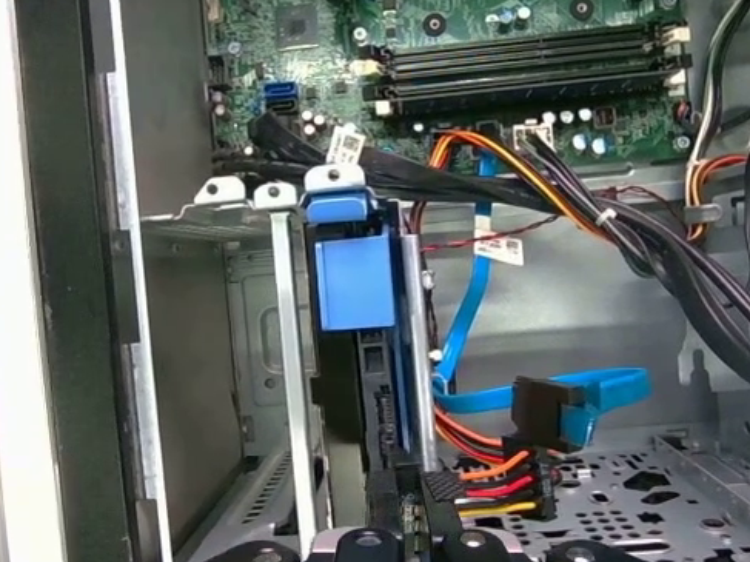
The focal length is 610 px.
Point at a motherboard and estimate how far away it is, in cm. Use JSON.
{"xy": [396, 16], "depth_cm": 31.7}
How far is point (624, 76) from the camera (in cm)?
29.3
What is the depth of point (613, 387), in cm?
20.2
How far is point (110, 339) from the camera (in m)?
0.166
